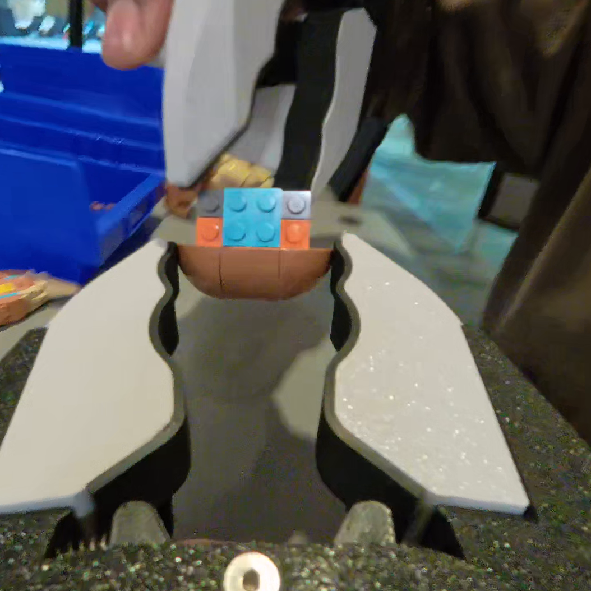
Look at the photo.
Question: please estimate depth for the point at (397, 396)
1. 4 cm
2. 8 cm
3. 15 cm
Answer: 2

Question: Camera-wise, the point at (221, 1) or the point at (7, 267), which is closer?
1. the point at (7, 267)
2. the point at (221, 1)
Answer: 2

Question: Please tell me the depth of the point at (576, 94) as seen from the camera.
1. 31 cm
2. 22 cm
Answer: 1

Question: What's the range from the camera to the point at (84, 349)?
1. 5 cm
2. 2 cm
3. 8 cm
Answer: 3

